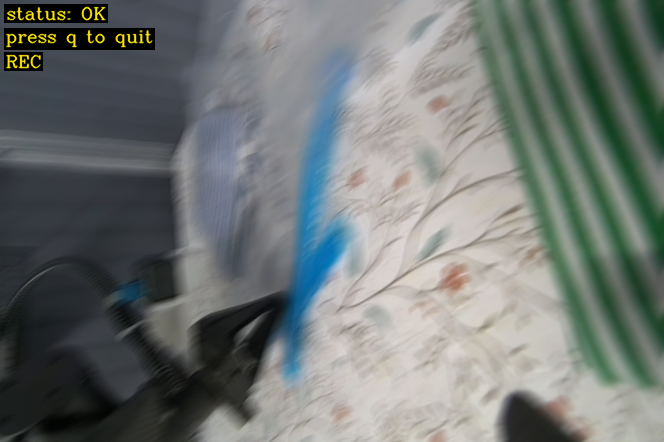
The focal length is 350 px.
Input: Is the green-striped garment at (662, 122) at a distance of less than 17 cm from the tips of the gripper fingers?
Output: yes
